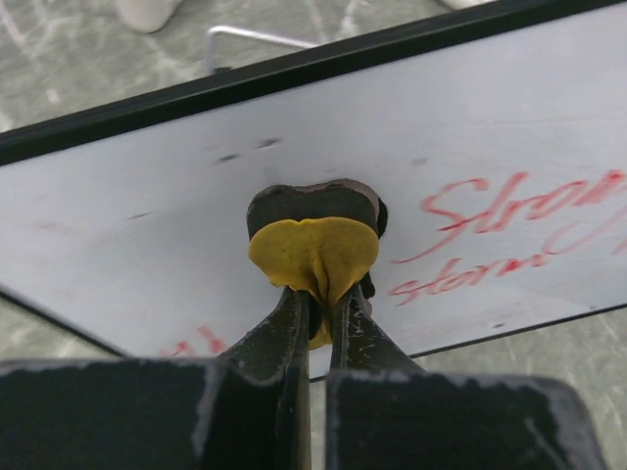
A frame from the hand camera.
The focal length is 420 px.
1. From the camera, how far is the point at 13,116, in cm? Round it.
Somewhere near 29 centimetres.
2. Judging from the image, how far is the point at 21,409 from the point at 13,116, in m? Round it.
Somewhere around 0.32 metres.
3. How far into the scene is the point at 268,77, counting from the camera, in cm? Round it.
Close to 10 centimetres.
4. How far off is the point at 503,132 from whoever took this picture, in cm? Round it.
It's 12 centimetres away.
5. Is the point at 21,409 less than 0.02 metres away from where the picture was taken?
no
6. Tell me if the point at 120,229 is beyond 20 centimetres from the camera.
no
